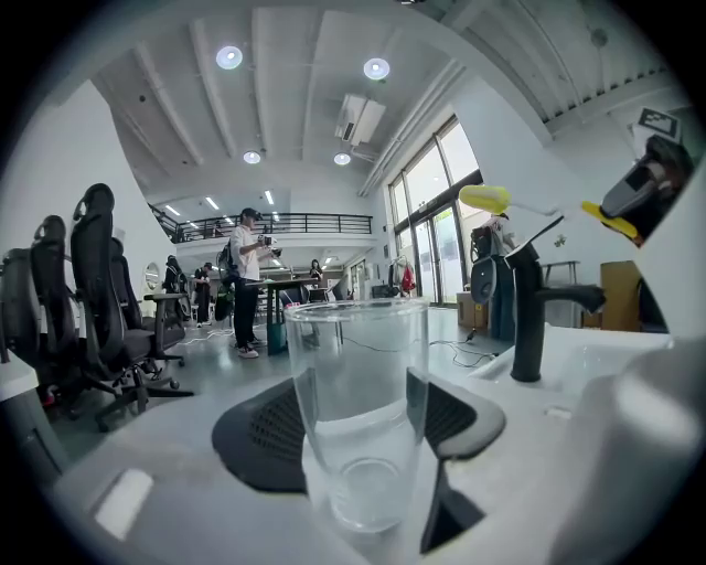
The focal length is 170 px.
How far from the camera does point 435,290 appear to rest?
3.913 metres

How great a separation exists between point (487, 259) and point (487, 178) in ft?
6.152

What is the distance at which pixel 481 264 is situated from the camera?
1.412m

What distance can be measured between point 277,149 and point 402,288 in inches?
254.43

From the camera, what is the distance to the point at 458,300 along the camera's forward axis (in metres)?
2.223

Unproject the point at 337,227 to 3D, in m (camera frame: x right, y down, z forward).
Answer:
(-0.780, -2.257, 5.951)

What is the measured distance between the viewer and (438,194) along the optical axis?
3389mm

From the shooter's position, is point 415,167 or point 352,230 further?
point 352,230

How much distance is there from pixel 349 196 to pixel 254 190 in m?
3.804

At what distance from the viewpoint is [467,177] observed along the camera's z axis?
253.9 centimetres

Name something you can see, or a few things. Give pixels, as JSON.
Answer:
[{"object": "cup", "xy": [360, 419]}]

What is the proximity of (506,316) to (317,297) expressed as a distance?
11.498 feet

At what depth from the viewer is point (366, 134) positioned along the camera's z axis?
12.091ft

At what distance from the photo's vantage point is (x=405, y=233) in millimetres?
4925

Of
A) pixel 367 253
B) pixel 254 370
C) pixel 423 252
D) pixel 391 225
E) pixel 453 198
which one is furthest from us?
pixel 367 253

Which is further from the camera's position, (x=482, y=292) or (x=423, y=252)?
(x=423, y=252)

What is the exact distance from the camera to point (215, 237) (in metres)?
4.683

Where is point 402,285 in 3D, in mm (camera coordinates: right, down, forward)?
(1192, -81, 4394)
